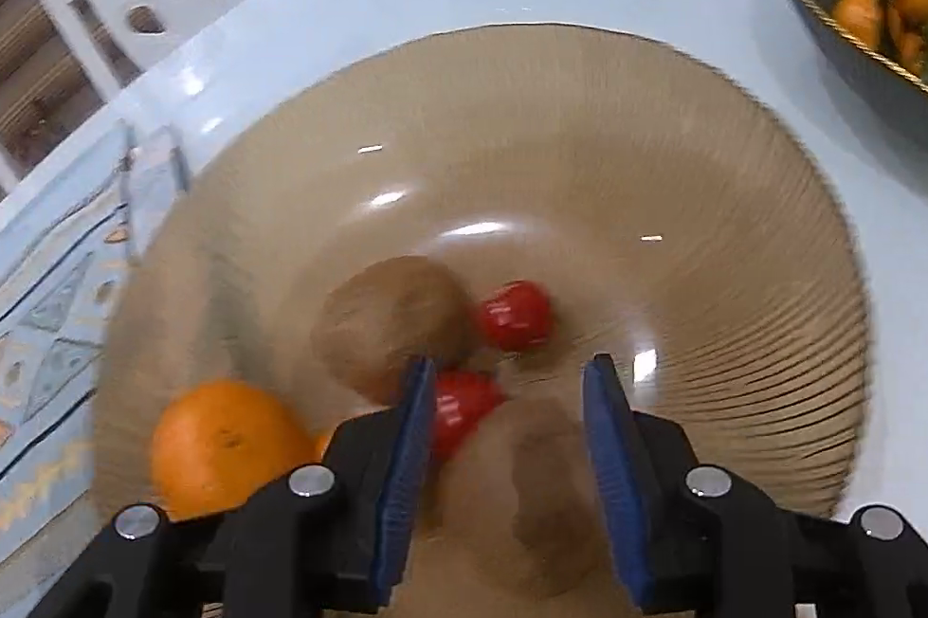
if the fingers only open to 0.6 inches, is the red tomato located at (516, 318) too wide for them? (Y/N)

Y

When the red tomato located at (516, 318) is moved to the plate located at (595, 164), is the motion up or down in the image?

up

